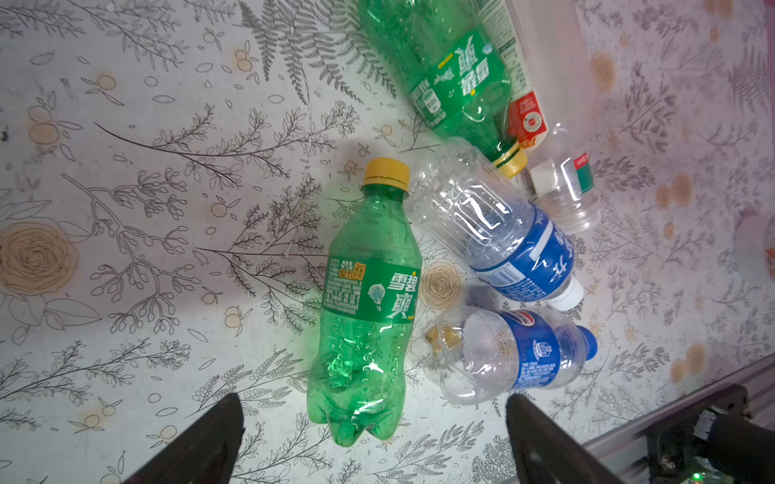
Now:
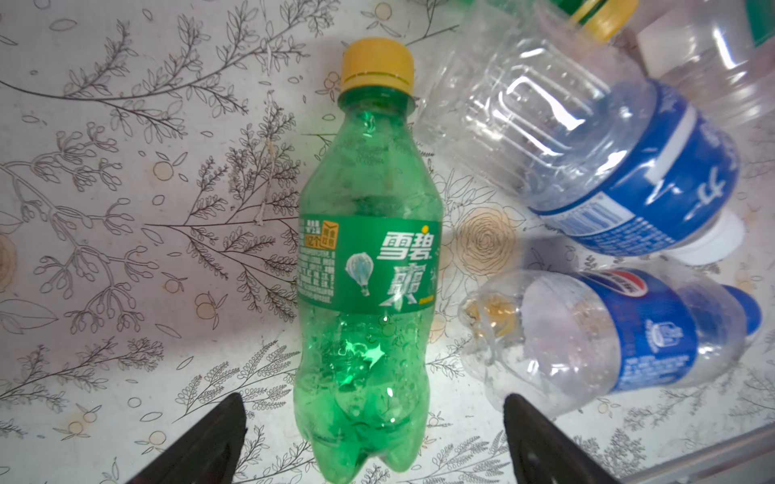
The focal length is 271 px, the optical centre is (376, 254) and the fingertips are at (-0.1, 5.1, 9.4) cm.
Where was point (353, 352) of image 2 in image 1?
[365, 348]
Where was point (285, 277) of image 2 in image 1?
[299, 299]
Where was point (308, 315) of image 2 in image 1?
[334, 323]
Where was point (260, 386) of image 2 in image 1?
[267, 387]
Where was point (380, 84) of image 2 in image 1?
[391, 184]
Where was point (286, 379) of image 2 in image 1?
[289, 382]
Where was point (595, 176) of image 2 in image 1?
[505, 252]
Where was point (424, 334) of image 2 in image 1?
[406, 342]
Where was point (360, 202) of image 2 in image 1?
[374, 252]
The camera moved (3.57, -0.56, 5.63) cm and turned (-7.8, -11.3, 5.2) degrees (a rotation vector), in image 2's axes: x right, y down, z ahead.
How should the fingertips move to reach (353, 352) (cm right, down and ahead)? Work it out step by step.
Same point in image 1: (365, 348)
Lens distortion: small
With the camera's turn undone = (365, 348) rotated by (7.8, 11.3, -5.2) degrees = (425, 307)
Parallax in x = 425 - 353 = 72 px
Pixels from centre = 425 - 376 = 49 px
Depth = (focal length * move right - pixels from centre * move ahead) / parallax = (271 * 3.57 - 49 * 5.63) / 72 = (967.47 - 275.87) / 72 = 691.6 / 72 = 9.6 cm
Right of the camera: about -0.8 cm
Down from the camera: about 3.2 cm
From the fingertips = (right, down, depth) - fingertips = (-0.8, 3.2, 9.6) - (-0.1, 5.1, 9.4) = (-0.7, -1.9, 0.2) cm
Would the fingertips close on that exact spot? maybe
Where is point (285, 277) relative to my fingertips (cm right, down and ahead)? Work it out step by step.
Same point in image 1: (299, 299)
Lens distortion: small
With the camera's turn undone = (299, 299) rotated by (7.8, 11.3, -5.2) degrees = (358, 265)
Parallax in x = 358 - 285 = 73 px
Pixels from centre = 358 - 376 = -18 px
Depth = (focal length * move right - pixels from centre * move ahead) / parallax = (271 * 3.57 - (-18) * 5.63) / 73 = (967.47 - (-101.34)) / 73 = 1068.81 / 73 = 14.6 cm
Right of the camera = (x - centre x) * depth / focal length = (285 - 376) * 14.6 / 271 = -4.9 cm
Down from the camera = (y - centre y) * depth / focal length = (277 - 254) * 14.6 / 271 = 1.2 cm
From the fingertips = (right, down, depth) - fingertips = (-4.9, 1.2, 14.6) - (-0.1, 5.1, 9.4) = (-4.8, -3.9, 5.2) cm
Would the fingertips close on that exact spot? no
